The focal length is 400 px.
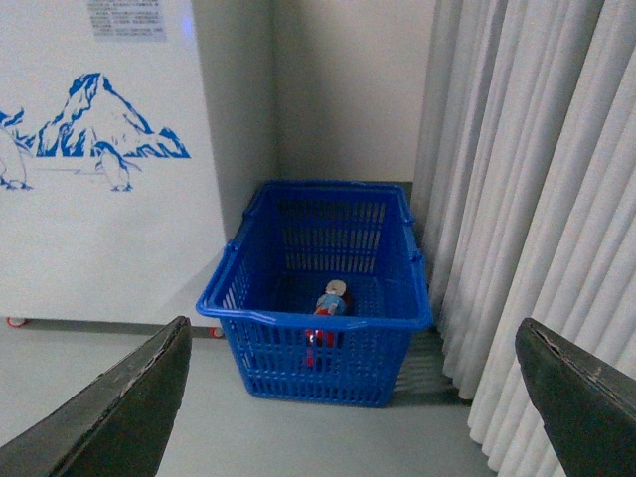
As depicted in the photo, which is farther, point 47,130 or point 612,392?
point 47,130

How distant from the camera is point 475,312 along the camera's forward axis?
620 mm

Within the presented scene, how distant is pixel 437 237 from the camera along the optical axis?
2.663 ft

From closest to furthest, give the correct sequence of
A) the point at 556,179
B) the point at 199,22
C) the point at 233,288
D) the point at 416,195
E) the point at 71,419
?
the point at 71,419 → the point at 556,179 → the point at 199,22 → the point at 233,288 → the point at 416,195

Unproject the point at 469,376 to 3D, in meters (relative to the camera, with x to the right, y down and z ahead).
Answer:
(0.257, 0.226, 0.670)

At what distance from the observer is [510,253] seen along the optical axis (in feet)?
1.674

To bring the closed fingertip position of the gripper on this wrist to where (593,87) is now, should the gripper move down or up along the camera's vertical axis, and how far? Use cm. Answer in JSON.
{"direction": "up", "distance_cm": 16.4}

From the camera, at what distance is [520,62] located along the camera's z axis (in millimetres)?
455

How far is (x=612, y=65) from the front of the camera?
1.121 feet

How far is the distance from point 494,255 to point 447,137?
0.927 ft

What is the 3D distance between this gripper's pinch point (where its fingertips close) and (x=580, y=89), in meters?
0.403

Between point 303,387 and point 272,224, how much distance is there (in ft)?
1.167

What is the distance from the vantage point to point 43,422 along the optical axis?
64mm

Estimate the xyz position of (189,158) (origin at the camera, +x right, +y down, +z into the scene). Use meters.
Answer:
(-0.198, -0.130, 0.607)

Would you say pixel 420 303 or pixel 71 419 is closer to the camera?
pixel 71 419

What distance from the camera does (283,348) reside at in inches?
25.62

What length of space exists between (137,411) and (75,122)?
2.078 ft

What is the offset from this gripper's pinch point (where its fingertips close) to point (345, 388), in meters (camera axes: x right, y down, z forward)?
(0.040, 0.233, 0.596)

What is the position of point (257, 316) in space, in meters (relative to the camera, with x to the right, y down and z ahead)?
(-0.090, 0.109, 0.589)

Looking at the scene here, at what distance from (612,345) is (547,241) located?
0.403 feet

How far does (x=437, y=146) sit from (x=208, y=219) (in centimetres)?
47.9

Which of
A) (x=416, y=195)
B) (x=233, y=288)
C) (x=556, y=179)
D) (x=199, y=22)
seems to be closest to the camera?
(x=556, y=179)

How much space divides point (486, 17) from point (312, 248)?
0.570 meters

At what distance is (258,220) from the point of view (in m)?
0.795

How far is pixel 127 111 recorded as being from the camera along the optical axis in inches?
22.40

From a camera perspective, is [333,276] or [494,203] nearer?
[494,203]

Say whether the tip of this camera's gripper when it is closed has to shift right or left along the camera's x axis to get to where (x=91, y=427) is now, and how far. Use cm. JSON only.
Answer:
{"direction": "left", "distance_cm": 4.5}
